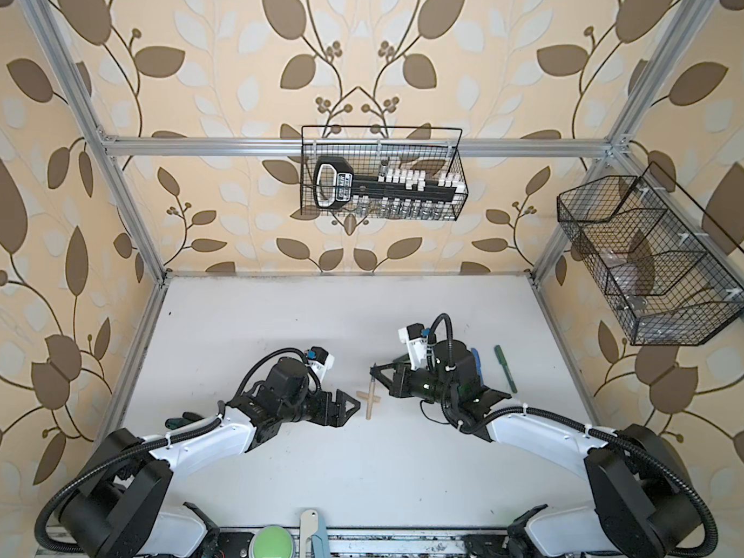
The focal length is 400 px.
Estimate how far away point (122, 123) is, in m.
0.92
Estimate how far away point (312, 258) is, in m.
1.22
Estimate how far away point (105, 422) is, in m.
0.98
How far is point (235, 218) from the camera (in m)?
1.11
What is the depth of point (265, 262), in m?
1.23
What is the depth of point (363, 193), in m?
0.86
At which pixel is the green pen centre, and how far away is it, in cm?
(498, 349), 104.6 cm
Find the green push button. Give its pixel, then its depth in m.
(271, 549), 0.738 m
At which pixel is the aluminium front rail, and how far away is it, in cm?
(365, 555), 76.3 cm
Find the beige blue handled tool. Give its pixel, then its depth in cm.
(313, 529), 74.6 cm
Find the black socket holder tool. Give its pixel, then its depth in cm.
(335, 184), 84.8 cm
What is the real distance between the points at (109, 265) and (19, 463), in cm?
47.9
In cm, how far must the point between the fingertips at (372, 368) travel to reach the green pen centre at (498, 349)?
40.5
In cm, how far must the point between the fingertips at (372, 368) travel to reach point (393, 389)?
10.5
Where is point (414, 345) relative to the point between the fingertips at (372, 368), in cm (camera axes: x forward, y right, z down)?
-6.3, 7.7, -5.5
